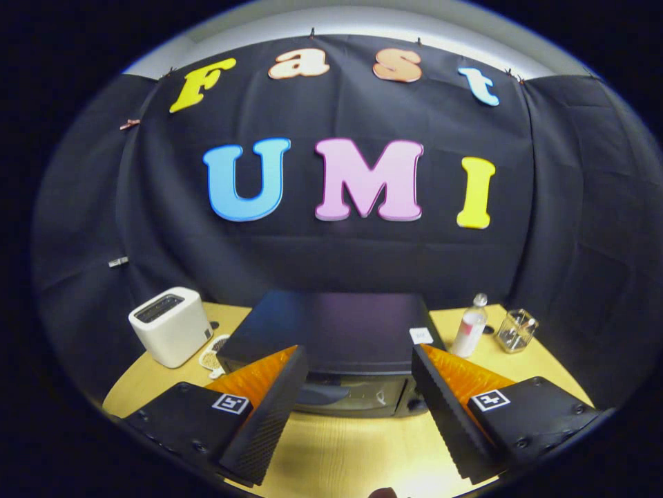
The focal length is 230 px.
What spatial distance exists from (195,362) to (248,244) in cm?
55.1

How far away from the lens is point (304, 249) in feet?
2.784

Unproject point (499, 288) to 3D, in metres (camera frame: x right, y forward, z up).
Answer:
(0.775, 0.825, -0.207)

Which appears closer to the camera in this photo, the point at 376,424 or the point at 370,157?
the point at 376,424

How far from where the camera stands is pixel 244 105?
71.2cm

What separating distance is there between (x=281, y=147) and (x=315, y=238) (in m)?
0.418

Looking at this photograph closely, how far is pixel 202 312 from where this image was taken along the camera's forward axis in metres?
0.543

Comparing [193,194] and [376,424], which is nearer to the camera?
[376,424]

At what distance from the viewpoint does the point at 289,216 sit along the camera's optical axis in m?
0.821

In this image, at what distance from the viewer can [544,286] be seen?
0.631 m

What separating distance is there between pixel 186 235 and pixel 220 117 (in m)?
0.604

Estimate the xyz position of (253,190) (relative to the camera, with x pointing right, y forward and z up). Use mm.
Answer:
(-301, 807, 255)

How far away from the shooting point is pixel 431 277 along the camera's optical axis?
2.746 ft

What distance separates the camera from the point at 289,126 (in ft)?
2.407

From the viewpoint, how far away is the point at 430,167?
0.731 meters

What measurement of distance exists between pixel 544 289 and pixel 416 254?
636 mm

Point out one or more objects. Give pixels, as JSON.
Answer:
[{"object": "wooden table", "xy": [351, 443]}]
